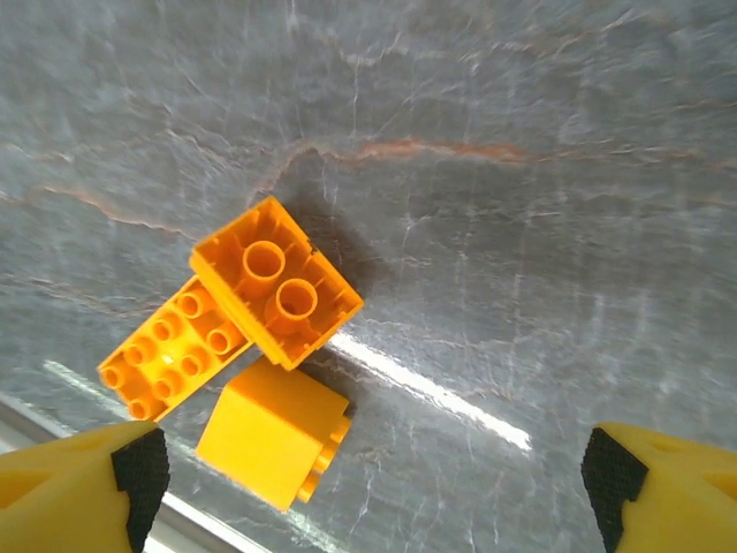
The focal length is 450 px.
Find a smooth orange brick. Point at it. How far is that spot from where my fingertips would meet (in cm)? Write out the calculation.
Where the fingertips would meet: at (375, 442), depth ≈ 9.3 cm
Smooth orange brick: at (259, 265), depth ≈ 14.6 cm
Forward = object depth − fingertip depth = 14.6 − 9.3 = 5.3 cm
Right of the fingertips ≈ -3.7 cm
Down from the fingertips ≈ -3.8 cm
Straight-line distance = √(forward² + right² + down²) = √(5.3² + (-3.7)² + (-3.8)²) = 7.5 cm
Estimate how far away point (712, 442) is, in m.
0.15
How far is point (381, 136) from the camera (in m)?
0.15
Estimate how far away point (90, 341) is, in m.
0.20
